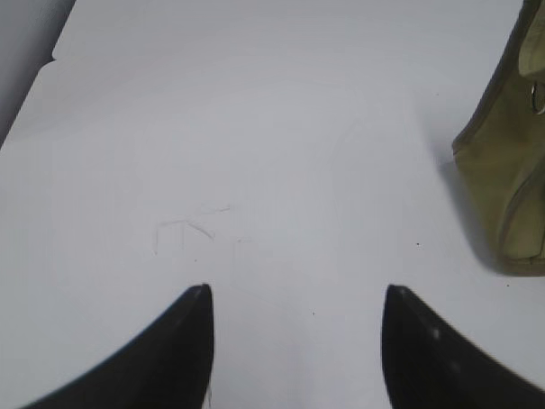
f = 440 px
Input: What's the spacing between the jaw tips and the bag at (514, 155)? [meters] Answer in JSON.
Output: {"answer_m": 0.236}
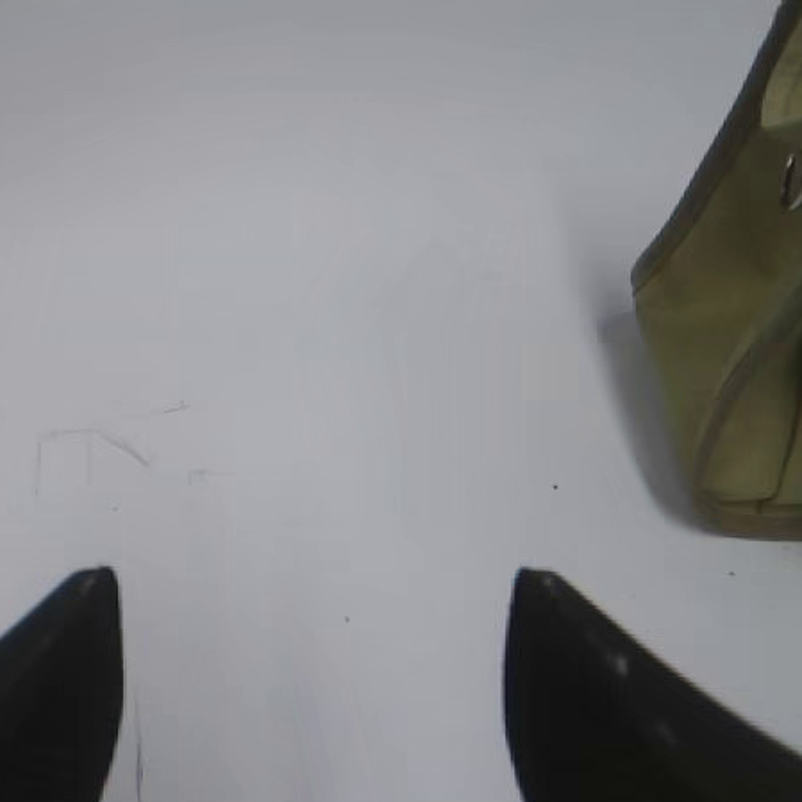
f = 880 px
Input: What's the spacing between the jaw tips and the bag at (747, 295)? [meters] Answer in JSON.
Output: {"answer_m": 0.240}
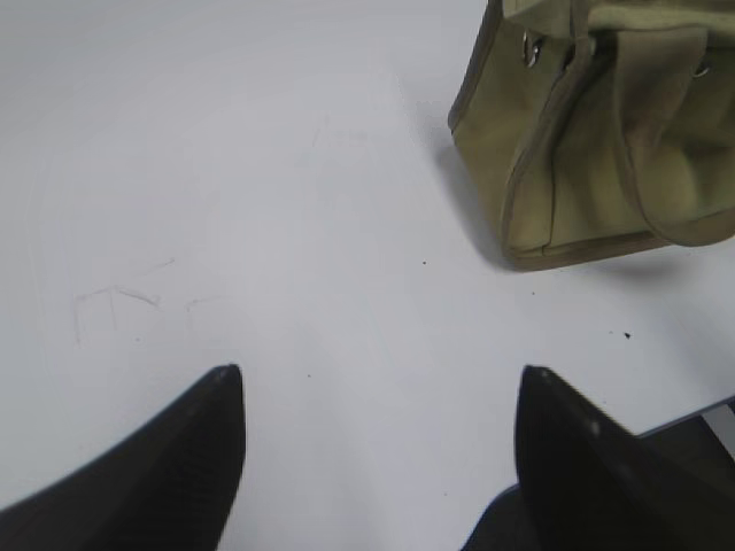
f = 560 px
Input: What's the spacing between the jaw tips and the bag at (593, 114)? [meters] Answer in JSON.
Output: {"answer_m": 0.211}
